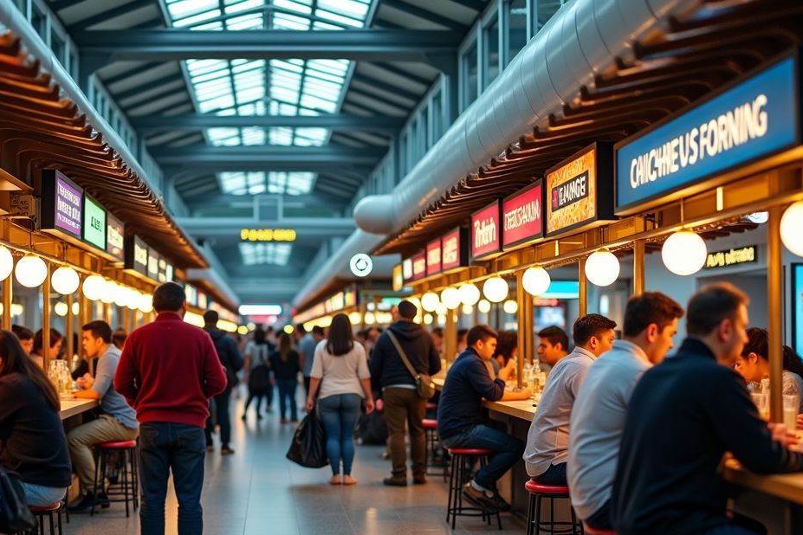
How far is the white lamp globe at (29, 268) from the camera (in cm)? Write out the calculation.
Endpoints: (14, 271), (48, 271)
Real size: about 26.3 cm
Size in pixels = 48 - 14 = 34 px
Focal length: about 1090 px
Depth = focal length * real size / size in pixels = 1090 * 26.3 / 34 = 843.1 cm
